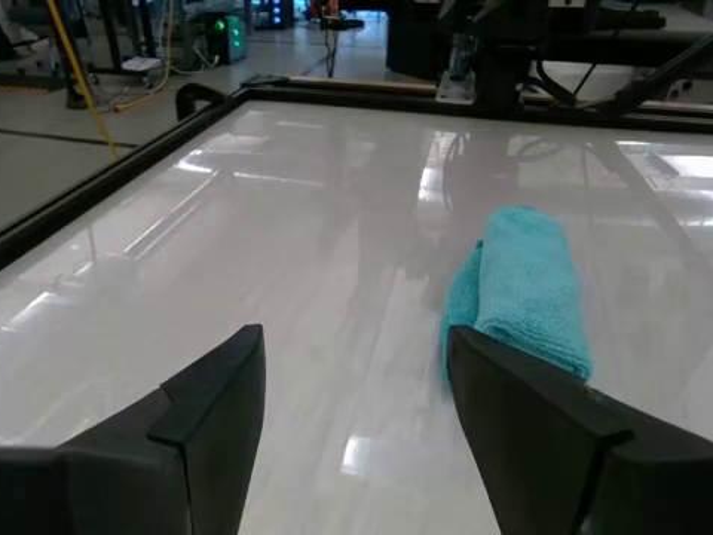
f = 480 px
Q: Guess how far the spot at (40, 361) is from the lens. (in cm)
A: 27.8 cm
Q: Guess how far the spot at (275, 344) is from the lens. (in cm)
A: 30.4 cm
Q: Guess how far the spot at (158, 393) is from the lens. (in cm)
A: 7.0 cm
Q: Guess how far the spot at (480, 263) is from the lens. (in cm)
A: 31.4 cm
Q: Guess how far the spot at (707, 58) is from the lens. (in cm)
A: 64.5 cm
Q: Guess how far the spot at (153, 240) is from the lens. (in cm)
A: 40.0 cm
